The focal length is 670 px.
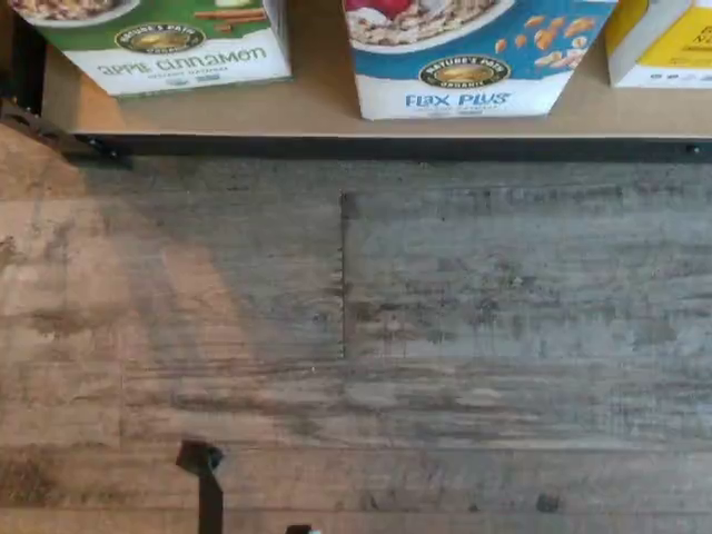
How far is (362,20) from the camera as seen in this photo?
12.61 inches

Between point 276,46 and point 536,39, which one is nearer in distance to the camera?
point 536,39

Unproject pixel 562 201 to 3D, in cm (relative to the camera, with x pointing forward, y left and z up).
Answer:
(52.8, -15.4, 6.0)

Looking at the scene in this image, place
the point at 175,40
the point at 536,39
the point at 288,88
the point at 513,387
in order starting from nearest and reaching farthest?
the point at 536,39 < the point at 175,40 < the point at 288,88 < the point at 513,387

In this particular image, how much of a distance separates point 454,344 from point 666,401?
165 millimetres

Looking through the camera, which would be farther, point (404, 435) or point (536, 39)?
point (404, 435)

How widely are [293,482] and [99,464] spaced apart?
0.156m

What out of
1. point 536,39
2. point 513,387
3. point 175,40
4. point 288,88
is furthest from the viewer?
point 513,387

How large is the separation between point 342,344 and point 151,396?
0.158 meters

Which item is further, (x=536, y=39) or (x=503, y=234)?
(x=503, y=234)

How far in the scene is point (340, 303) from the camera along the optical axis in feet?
1.745

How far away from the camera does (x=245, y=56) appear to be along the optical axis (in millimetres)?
415

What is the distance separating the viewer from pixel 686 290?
518 millimetres

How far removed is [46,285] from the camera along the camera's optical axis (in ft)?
1.802

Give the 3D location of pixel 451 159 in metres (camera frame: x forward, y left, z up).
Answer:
(0.528, -0.067, 0.094)

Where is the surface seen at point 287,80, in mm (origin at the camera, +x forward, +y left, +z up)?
(463, 54, 136)

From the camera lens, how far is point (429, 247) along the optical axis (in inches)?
20.88

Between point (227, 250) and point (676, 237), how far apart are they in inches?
13.87

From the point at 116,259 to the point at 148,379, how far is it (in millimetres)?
101

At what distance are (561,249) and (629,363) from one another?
0.101 m

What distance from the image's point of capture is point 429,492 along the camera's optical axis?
521 mm

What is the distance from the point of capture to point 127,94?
459 mm

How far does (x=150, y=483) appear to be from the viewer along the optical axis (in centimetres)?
53.5
